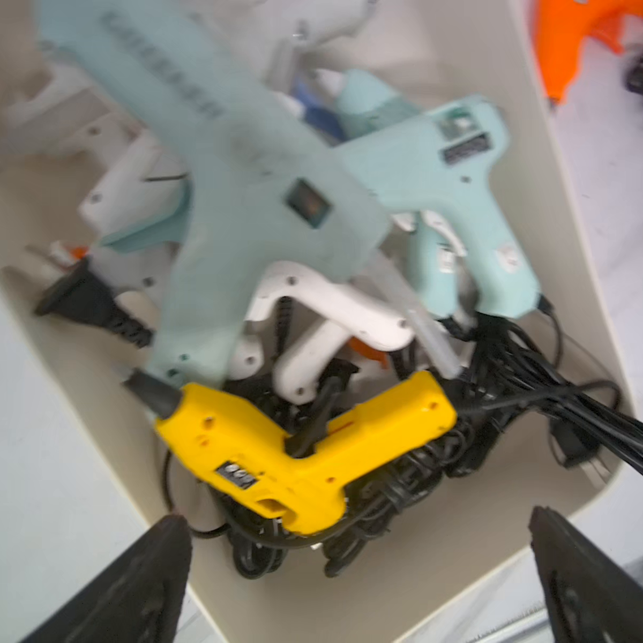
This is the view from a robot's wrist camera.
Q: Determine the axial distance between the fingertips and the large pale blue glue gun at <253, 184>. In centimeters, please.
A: The remaining forward travel before the fingers are even with the large pale blue glue gun at <253, 184> is 8.2 centimeters.
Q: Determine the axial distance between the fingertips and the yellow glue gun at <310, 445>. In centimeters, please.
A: The remaining forward travel before the fingers are even with the yellow glue gun at <310, 445> is 6.7 centimeters.
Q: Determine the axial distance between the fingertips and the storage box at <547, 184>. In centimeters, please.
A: The remaining forward travel before the fingers are even with the storage box at <547, 184> is 13.4 centimeters.
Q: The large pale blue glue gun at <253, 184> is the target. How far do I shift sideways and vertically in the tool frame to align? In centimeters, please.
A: Aligning the claw with the large pale blue glue gun at <253, 184> in the tool frame takes 3.5 centimeters to the left and 7.0 centimeters up.
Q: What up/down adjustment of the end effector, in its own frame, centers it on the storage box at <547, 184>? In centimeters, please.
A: The TCP, moving up or down in the tool frame to center on the storage box at <547, 184>, needs to go 6.3 centimeters up.
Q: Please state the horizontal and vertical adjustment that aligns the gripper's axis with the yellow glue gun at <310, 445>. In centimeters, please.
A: To line the gripper up with the yellow glue gun at <310, 445> in its own frame, it should move 1.8 centimeters to the left and 3.9 centimeters down.
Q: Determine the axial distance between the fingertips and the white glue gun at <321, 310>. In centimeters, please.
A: The remaining forward travel before the fingers are even with the white glue gun at <321, 310> is 10.0 centimeters.
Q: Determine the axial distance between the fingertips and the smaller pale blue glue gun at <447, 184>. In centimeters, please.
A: The remaining forward travel before the fingers are even with the smaller pale blue glue gun at <447, 184> is 12.3 centimeters.
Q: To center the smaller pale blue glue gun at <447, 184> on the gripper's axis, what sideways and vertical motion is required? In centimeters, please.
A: To line the gripper up with the smaller pale blue glue gun at <447, 184> in its own frame, it should move 4.9 centimeters to the right and 6.5 centimeters up.
